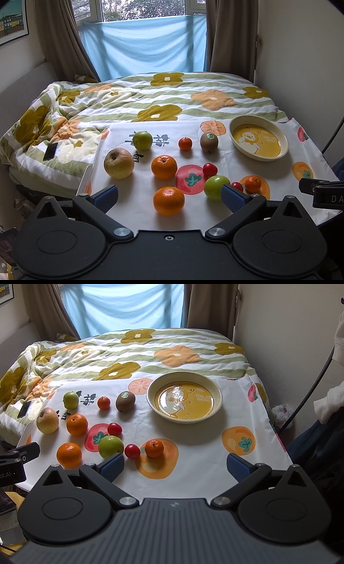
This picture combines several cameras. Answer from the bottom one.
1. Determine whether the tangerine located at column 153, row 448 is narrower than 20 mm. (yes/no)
no
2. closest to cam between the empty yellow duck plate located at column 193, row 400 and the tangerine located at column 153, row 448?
the tangerine
